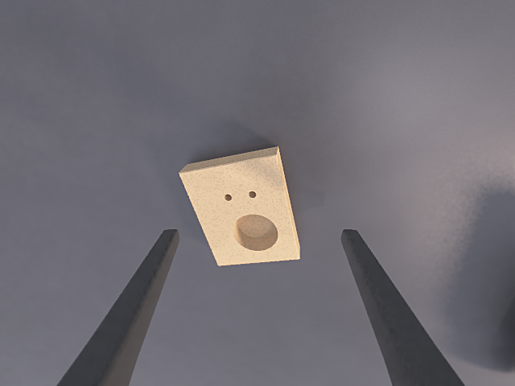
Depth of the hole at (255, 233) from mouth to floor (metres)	0.012
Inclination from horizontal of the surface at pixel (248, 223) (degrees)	0
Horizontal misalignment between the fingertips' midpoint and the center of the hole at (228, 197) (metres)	0.022
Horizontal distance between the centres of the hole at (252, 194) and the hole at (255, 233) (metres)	0.026
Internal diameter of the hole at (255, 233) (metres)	0.027
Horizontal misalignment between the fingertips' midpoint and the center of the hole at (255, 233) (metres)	0.018
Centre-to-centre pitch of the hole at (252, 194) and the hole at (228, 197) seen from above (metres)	0.014
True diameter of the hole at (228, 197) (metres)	0.004
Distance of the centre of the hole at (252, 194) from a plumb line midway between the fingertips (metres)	0.012
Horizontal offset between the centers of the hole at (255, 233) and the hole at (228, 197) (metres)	0.028
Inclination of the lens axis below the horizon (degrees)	60
